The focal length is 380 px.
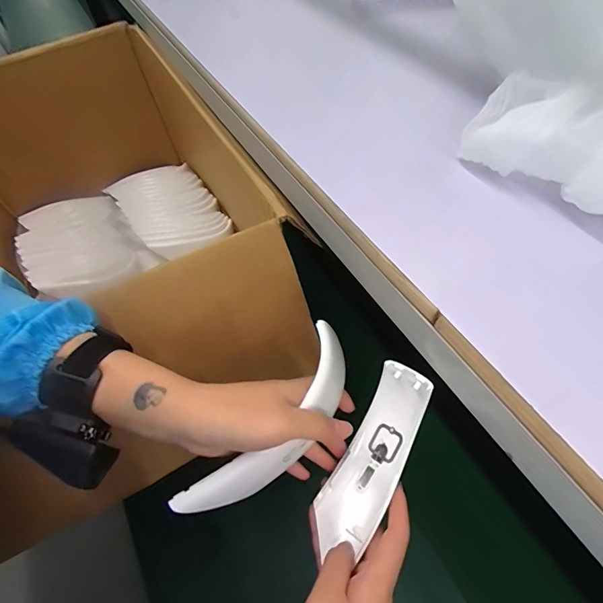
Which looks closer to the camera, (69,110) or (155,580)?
(155,580)

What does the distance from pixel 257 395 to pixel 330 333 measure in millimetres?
92

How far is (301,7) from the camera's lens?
2.757 ft

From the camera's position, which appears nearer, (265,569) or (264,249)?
(264,249)

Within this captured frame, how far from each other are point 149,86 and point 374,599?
105.5 centimetres

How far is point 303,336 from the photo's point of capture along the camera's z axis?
0.387 metres

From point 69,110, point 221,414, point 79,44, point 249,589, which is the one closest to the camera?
point 221,414

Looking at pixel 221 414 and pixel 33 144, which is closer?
pixel 221 414

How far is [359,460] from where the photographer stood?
1.081 feet

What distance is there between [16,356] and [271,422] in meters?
0.173

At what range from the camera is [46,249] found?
0.799m

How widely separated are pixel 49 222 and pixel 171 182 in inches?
10.78

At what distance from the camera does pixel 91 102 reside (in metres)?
0.883

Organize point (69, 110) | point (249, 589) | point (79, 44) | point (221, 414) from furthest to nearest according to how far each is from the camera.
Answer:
point (69, 110) → point (79, 44) → point (249, 589) → point (221, 414)

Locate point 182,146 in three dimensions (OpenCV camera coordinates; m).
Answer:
(-0.355, -0.464, 1.141)

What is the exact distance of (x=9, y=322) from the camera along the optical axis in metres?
0.252

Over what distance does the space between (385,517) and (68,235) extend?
832mm

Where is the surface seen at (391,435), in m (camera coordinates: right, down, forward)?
(0.078, 0.115, 0.330)

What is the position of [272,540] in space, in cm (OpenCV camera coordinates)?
(-4.6, 37.6, 60.2)

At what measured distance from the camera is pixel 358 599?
25.1 centimetres

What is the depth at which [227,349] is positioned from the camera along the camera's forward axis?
37.0cm

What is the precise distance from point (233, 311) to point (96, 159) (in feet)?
3.098

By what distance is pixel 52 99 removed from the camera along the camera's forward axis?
0.824m
